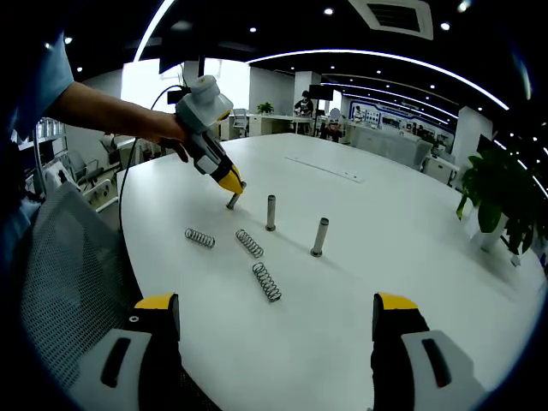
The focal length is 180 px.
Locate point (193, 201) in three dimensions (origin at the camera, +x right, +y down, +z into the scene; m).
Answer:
(-0.179, -0.022, 0.355)

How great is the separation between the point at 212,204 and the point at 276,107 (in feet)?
20.025

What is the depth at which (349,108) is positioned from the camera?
5.553 m

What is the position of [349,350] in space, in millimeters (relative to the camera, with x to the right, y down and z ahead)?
(72, 139, 130)

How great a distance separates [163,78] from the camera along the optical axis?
8.772ft

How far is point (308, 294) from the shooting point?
0.193 m

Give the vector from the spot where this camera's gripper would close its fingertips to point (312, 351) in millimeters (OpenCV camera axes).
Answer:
(30, 72, 8)

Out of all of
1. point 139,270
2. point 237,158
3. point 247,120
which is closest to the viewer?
point 139,270

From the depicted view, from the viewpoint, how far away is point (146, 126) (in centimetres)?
18.8

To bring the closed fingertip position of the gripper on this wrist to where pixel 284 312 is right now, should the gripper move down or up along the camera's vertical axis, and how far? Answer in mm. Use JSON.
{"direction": "down", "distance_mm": 46}

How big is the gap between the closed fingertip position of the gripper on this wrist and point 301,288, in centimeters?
8.4

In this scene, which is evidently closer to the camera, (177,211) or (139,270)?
(139,270)

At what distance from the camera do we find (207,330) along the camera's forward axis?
0.145m

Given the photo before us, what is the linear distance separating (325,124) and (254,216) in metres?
4.276

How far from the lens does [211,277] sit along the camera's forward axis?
203 mm

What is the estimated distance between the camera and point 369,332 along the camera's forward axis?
0.476ft

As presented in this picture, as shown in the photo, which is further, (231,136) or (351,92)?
(351,92)

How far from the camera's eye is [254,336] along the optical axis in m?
0.146

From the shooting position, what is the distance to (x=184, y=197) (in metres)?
0.370

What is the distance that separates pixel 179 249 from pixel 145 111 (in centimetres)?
21.5

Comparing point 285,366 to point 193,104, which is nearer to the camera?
point 285,366

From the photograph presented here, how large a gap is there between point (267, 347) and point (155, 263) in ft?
0.612

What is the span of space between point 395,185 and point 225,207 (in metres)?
0.550

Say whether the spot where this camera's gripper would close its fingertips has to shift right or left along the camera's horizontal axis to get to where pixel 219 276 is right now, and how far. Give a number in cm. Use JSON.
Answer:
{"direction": "left", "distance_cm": 7.6}

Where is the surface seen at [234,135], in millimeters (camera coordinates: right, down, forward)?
(-1114, -1973, 4289)

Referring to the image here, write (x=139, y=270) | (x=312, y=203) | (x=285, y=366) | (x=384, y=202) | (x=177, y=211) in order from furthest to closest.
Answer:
(x=384, y=202)
(x=312, y=203)
(x=177, y=211)
(x=139, y=270)
(x=285, y=366)

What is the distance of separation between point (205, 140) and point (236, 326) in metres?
0.276
